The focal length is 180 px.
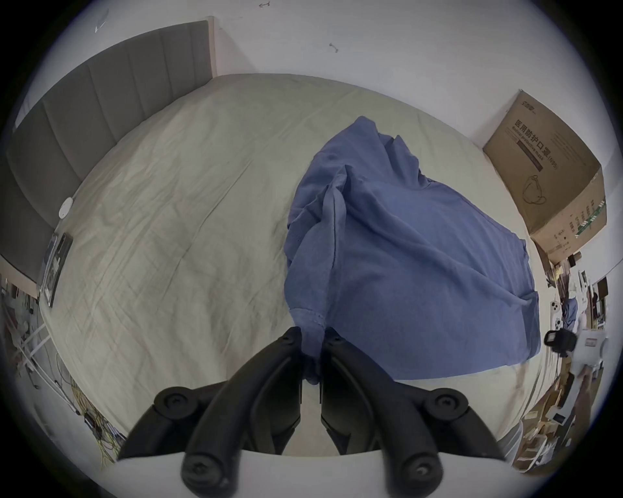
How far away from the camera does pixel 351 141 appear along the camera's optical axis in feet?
0.970

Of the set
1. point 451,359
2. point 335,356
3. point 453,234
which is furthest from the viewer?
point 453,234

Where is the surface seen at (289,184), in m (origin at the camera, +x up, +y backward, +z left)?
(0.087, -0.236, 0.030)

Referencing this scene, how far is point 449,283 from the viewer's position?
0.190m

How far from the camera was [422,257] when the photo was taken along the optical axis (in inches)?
7.66

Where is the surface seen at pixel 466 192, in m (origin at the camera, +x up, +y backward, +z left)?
(0.134, -0.317, -0.359)

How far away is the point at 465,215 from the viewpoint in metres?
0.262

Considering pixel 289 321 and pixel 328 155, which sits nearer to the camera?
pixel 289 321

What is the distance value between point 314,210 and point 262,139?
20.2 centimetres

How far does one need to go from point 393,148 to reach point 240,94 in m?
0.471

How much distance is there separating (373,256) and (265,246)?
0.384 ft

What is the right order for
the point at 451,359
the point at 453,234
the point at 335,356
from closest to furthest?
the point at 335,356 → the point at 451,359 → the point at 453,234

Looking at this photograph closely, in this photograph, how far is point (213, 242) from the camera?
186 mm

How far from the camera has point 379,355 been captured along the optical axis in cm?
15.8

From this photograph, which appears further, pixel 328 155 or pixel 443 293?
pixel 328 155

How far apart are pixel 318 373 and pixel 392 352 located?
0.369 ft

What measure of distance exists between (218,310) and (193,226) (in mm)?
107

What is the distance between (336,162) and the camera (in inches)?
10.13

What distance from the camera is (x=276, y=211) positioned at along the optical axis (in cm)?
21.5

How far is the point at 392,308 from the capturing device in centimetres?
17.4

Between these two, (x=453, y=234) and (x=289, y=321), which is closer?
(x=289, y=321)

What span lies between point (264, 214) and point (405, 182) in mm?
228

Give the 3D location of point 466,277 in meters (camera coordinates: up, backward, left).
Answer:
(-0.037, -0.187, -0.206)
